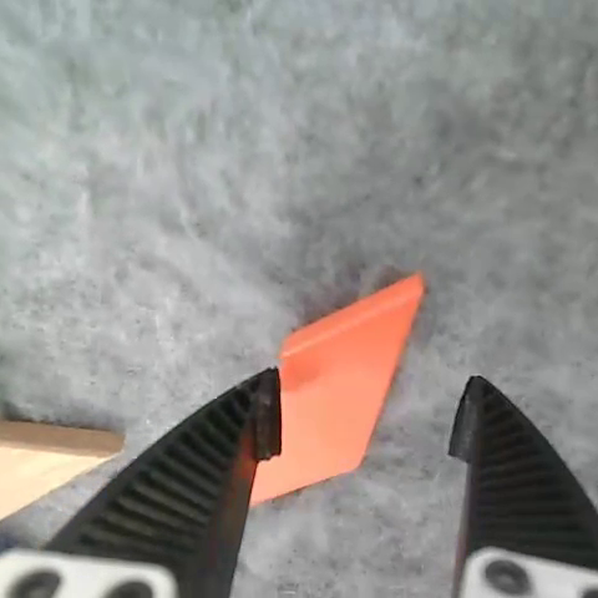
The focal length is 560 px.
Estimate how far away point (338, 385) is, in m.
0.14
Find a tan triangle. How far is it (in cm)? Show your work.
Position in the image: (30, 459)
Opposite edges: (21, 422), (57, 487)
Apparent size = sqrt((57 - 21)^2 + (487 - 422)^2) = 74 px
Physical size: about 2.0 cm
Depth = focal length * physical size / apparent size = 560 * 2.0 / 74 = 15.1 cm
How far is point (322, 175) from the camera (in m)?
0.12
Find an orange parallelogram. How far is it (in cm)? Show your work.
Position in the image: (341, 380)
Opposite edges: (278, 369), (382, 406)
Apparent size = sqrt((382 - 278)^2 + (406 - 369)^2) = 110 px
Physical size: about 2.8 cm
Depth = focal length * physical size / apparent size = 560 * 2.8 / 110 = 14.3 cm
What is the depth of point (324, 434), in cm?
14.8
